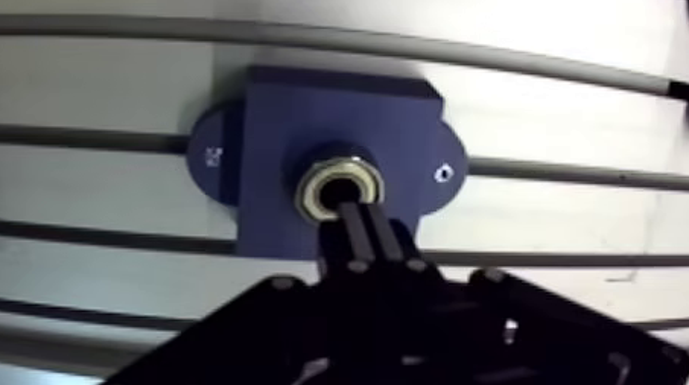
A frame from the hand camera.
- further back: point 34,9 or point 598,229: Point 598,229
- lens-to-blue housing at 330,107 distance: 213 millimetres
- point 326,67 camera depth: 231 millimetres
- the blue housing at 330,107 to point 428,113 straight line: 38 millimetres
- 3D dist point 598,229 to point 102,160: 248 millimetres
- point 102,160/point 654,235 closer to camera: Point 102,160
